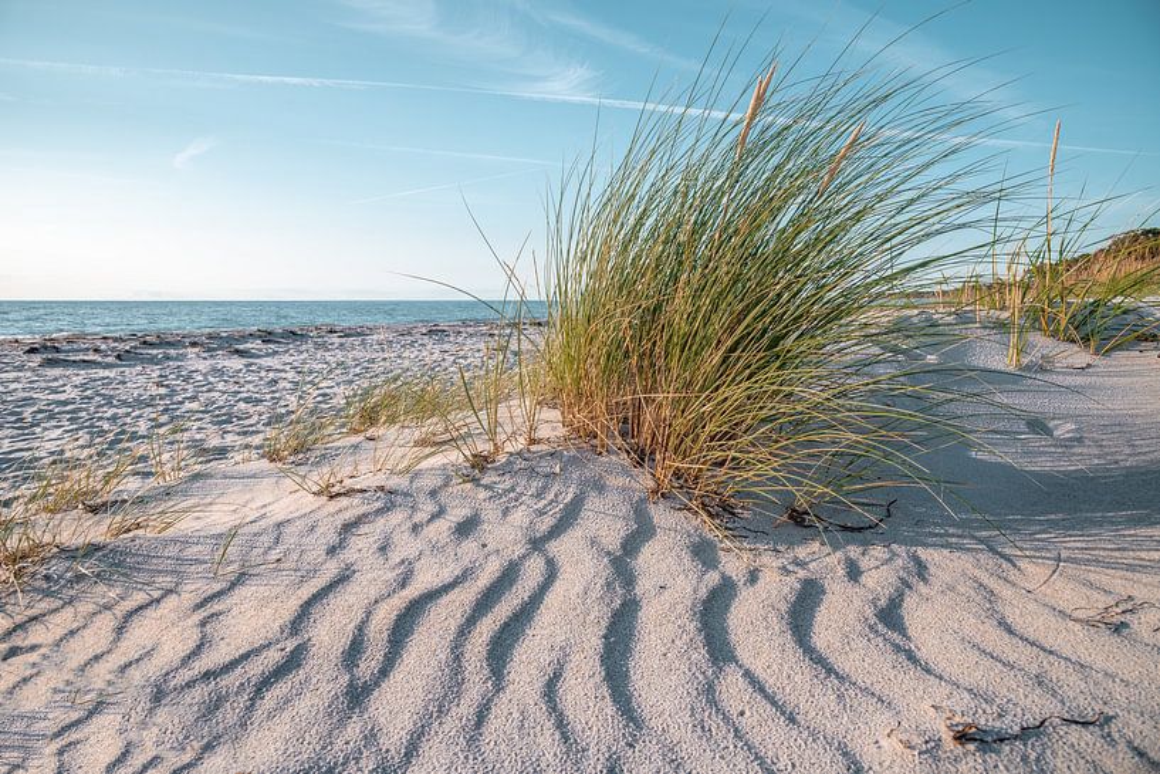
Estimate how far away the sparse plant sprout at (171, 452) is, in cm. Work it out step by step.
Opposite edges: (170, 424), (170, 482)
Physical size ≈ 32.5 cm
Apparent size = 482 − 424 = 58 px
Focal length ≈ 660 px
Depth = focal length × physical size / apparent size = 660 × 32.5 / 58 = 369.8 cm
